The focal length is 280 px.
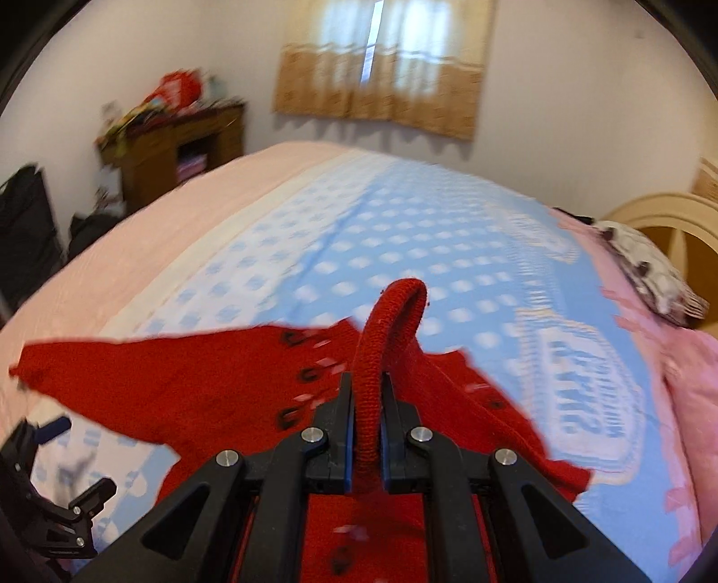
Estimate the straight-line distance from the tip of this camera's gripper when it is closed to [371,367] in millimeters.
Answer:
30

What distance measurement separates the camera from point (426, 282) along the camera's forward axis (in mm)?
456

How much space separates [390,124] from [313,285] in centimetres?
181.5

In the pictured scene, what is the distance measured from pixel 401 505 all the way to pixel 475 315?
30.3 centimetres

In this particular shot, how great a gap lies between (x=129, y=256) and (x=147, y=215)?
20.8cm

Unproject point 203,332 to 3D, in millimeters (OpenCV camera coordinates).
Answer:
(-205, 29, 318)

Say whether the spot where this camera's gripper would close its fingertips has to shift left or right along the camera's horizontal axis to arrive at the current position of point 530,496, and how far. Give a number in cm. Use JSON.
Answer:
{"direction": "right", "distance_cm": 4.4}

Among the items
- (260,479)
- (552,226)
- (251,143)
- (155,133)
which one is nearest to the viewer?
(260,479)

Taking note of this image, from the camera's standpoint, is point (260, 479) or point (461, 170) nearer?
point (260, 479)

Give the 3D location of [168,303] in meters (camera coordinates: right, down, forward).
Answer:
(-0.293, -0.012, 0.348)

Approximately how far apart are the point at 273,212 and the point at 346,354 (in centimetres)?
41.5

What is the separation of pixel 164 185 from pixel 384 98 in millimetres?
1556

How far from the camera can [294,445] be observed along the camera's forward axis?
0.236ft

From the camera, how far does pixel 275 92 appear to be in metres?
1.57

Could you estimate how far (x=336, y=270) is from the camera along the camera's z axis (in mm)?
450

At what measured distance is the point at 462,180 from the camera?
1007mm

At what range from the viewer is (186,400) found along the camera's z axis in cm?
24.3

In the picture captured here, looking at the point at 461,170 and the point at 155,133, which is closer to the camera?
the point at 155,133

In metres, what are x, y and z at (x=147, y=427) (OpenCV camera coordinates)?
(-0.228, 0.125, 0.211)

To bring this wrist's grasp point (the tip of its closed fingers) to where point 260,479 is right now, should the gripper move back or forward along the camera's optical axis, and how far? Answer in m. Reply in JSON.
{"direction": "back", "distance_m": 0.067}

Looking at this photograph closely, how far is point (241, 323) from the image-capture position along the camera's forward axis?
34.7cm

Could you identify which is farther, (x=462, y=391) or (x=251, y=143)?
(x=251, y=143)

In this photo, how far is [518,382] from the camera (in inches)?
12.73

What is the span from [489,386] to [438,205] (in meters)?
0.58

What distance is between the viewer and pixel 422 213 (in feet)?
2.19

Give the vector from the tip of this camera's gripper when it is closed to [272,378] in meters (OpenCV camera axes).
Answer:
(-0.096, 0.036, 0.152)

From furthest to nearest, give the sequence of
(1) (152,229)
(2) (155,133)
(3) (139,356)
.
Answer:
(2) (155,133) > (1) (152,229) > (3) (139,356)
